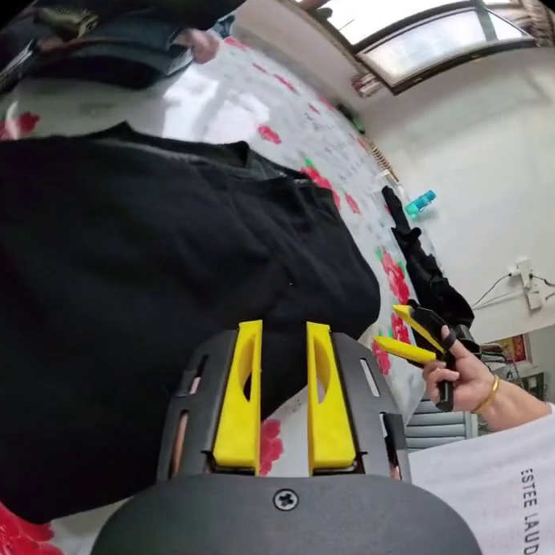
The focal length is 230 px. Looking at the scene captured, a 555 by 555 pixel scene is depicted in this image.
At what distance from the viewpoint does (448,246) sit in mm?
1157

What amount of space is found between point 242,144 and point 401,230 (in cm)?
70.1

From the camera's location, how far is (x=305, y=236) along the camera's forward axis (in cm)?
29.1

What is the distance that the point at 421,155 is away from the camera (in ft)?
4.12

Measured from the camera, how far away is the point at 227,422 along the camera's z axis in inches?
2.47

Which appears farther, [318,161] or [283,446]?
[318,161]

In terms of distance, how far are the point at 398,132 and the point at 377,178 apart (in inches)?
30.53

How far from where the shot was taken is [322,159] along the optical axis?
565 mm

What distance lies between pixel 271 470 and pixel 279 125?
24.45 inches

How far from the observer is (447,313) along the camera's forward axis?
2.159ft

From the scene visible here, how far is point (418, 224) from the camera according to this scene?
121.0cm

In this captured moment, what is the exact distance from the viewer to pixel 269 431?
159 millimetres

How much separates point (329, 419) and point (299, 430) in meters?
0.14

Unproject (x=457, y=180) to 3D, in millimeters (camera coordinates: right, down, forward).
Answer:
(1089, -667, 1098)

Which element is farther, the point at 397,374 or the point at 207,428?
the point at 397,374

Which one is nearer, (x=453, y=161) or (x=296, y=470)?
(x=296, y=470)

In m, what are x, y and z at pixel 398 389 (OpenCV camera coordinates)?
(0.234, 0.207, 0.358)

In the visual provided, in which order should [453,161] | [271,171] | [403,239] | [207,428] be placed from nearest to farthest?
[207,428]
[271,171]
[403,239]
[453,161]

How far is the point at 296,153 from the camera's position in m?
0.46

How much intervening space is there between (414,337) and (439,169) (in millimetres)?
1308

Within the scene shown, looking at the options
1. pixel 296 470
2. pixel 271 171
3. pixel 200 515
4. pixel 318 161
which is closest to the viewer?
pixel 200 515

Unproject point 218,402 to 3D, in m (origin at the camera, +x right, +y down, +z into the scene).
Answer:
(-0.021, 0.043, 0.069)

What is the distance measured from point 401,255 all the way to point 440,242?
2.532 feet
